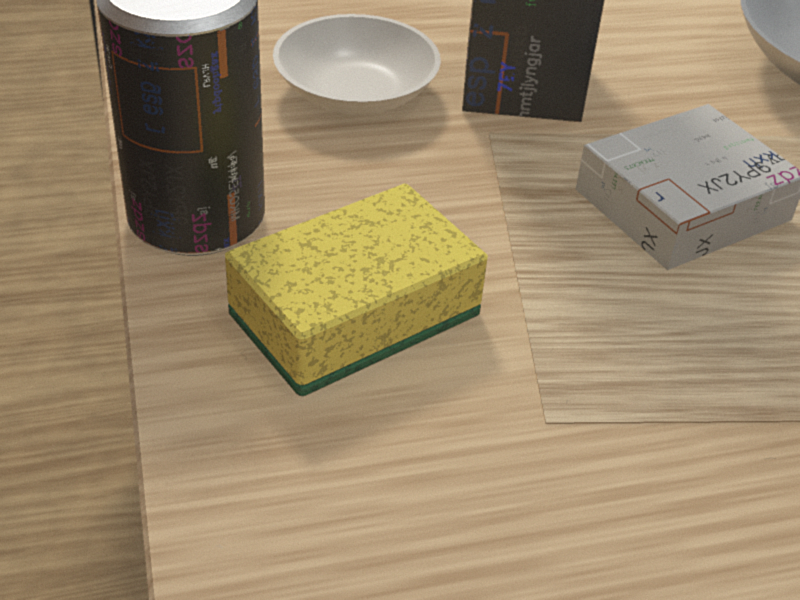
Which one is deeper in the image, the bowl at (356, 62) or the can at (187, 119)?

The bowl is deeper.

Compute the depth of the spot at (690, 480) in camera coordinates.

Around 45.1 cm.

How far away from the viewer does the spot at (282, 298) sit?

46.3 cm or so.

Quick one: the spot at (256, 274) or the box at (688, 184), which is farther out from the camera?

the box at (688, 184)

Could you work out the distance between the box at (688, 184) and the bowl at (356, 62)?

That's roughly 21.5 cm.

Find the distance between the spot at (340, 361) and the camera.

The depth is 47.2 cm.

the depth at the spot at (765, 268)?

Somewhere near 54.8 cm.

